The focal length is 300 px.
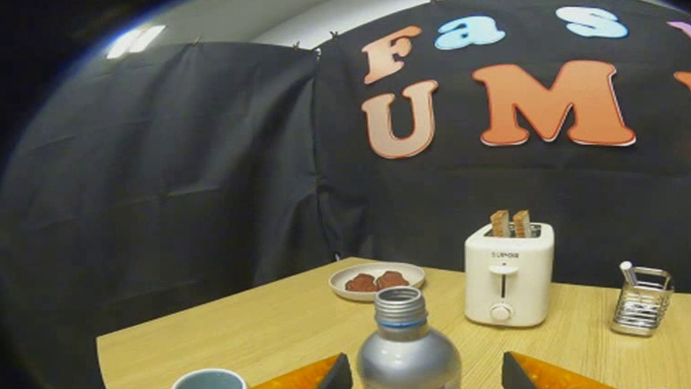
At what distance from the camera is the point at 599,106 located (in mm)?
410

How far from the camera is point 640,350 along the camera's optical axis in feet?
0.570

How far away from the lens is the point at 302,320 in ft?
1.484

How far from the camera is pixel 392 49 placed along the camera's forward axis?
2.486 ft

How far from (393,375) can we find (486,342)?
0.818ft

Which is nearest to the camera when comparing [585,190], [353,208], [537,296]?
[537,296]

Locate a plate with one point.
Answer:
(339, 281)

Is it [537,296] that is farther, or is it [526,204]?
[526,204]

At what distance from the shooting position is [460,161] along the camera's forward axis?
64.8cm

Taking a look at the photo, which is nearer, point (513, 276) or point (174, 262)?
point (513, 276)

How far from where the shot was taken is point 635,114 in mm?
355

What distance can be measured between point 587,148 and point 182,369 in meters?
0.810

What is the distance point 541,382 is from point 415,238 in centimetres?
69.1

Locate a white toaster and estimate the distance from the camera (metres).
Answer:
(509, 272), 0.316 metres

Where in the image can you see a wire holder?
[642,302]

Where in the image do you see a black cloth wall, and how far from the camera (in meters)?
(170, 188), 0.710 meters

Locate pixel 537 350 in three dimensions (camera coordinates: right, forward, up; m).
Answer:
(0.227, 0.261, -0.210)

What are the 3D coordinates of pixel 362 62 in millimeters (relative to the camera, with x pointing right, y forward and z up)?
(23, 842, 465)

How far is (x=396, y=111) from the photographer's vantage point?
762mm

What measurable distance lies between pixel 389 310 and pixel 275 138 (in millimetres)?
838

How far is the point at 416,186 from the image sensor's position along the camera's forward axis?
2.440 feet
